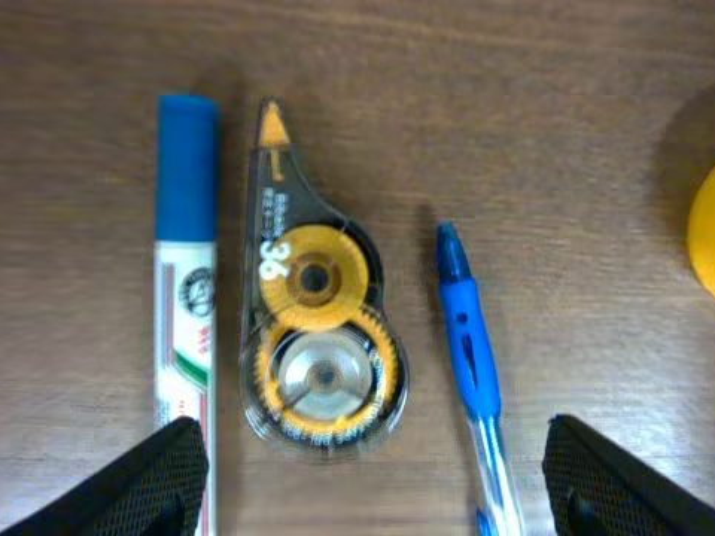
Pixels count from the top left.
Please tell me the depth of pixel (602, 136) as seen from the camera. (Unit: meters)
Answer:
Around 0.142 meters.
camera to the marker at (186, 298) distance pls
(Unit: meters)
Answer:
Maybe 0.132 meters.
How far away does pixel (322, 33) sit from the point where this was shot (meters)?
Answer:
It's 0.140 meters away.
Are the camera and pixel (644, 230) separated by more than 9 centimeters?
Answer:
yep
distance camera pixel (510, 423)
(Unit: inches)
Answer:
About 5.9 inches from the camera.
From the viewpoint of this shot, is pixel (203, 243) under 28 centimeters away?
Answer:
yep
